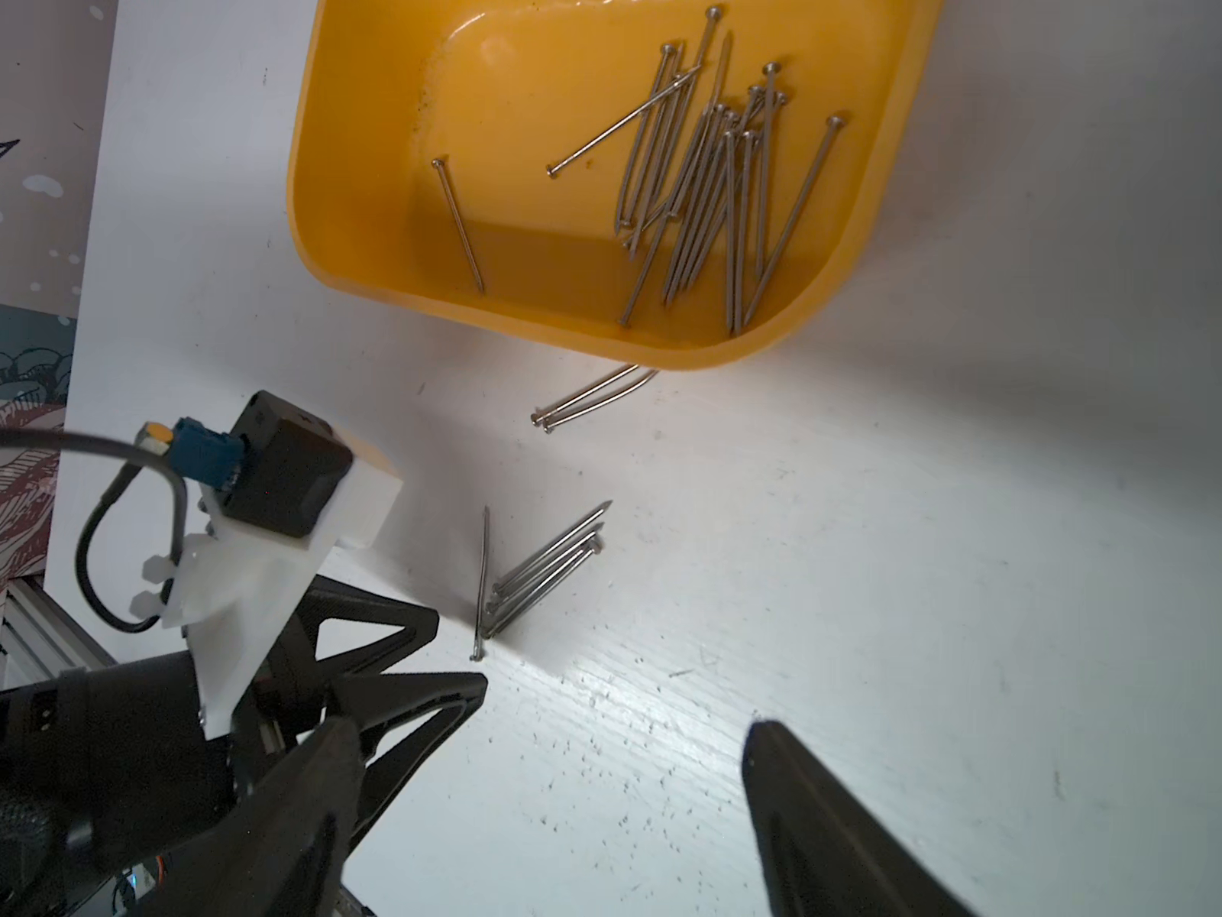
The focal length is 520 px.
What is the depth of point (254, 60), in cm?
35.9
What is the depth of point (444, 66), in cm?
27.3
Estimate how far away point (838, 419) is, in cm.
19.3
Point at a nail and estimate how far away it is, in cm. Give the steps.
Location: (437, 163)
Edge pixels: (436, 158), (485, 291)
Size in pixels = sqrt((485 - 436)^2 + (291 - 158)^2) = 142 px
Physical size ≈ 7.6 cm
Distance = focal length * physical size / size in pixels = 520 * 7.6 / 142 = 27.8 cm
